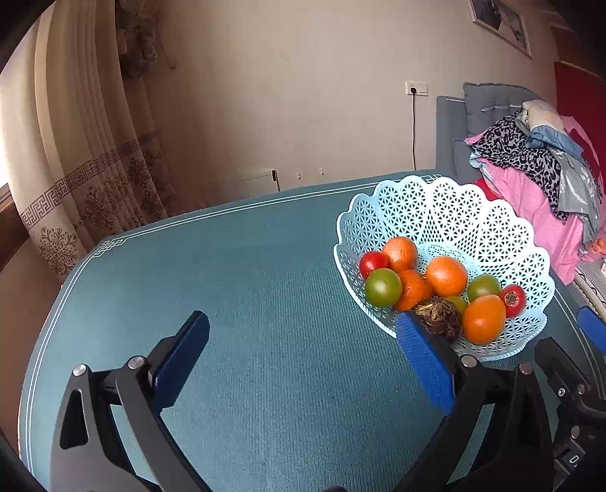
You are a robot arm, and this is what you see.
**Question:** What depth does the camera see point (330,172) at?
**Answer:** Close to 4.5 feet.

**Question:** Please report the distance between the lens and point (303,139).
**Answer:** That's 4.0 feet.

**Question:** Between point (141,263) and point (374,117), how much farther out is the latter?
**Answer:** It's 2.9 feet farther away.

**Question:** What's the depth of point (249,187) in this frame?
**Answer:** Close to 4.3 feet.

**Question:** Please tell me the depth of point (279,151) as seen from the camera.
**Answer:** I'd estimate 4.1 feet.

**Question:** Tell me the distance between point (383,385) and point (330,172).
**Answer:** Around 4.4 feet, point to point.

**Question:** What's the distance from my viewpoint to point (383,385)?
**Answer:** Estimated at 0.5 feet.

